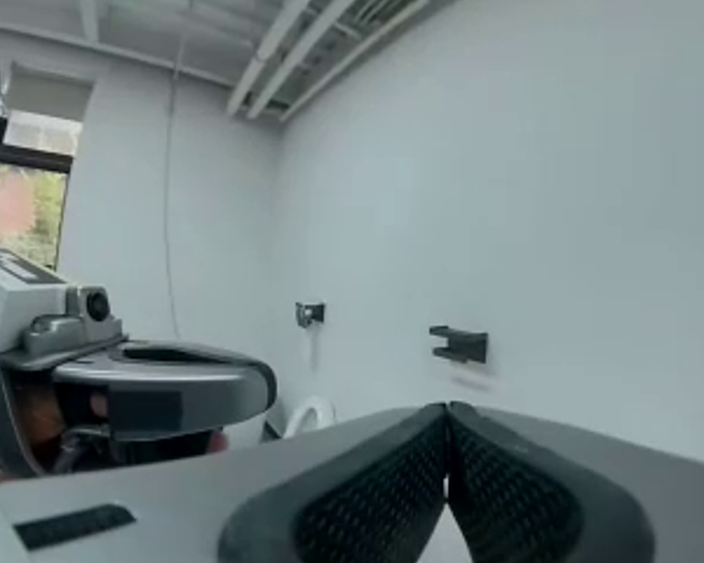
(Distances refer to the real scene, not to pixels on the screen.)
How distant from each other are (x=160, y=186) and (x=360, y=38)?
1.713 meters

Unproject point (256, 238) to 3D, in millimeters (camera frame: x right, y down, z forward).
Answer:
(-727, -317, 2748)

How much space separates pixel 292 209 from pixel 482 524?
7.936 feet

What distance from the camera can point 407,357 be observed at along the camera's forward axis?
131.2cm

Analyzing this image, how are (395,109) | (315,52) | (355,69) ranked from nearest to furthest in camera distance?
(395,109)
(355,69)
(315,52)

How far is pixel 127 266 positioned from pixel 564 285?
103.20 inches

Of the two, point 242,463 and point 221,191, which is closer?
point 242,463

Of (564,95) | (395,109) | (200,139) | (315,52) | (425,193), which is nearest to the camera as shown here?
(564,95)

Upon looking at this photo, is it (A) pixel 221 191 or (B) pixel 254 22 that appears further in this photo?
(A) pixel 221 191

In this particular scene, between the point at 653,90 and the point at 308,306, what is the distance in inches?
69.30

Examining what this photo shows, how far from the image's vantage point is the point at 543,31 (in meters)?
0.799

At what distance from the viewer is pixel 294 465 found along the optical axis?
83 millimetres

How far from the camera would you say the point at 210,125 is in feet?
8.341

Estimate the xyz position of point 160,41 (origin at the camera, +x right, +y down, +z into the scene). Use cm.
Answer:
(-141.2, -156.0, 209.0)

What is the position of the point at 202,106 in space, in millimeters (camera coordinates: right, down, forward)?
(-1181, -1263, 2510)

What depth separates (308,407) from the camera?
1.305 metres

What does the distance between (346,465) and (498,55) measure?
4.154 ft

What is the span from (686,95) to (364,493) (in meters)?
0.932

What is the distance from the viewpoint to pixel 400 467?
9.1cm

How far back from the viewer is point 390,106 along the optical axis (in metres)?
1.478

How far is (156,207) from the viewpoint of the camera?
8.000 feet

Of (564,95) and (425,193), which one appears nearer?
(564,95)

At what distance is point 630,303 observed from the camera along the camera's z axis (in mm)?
628
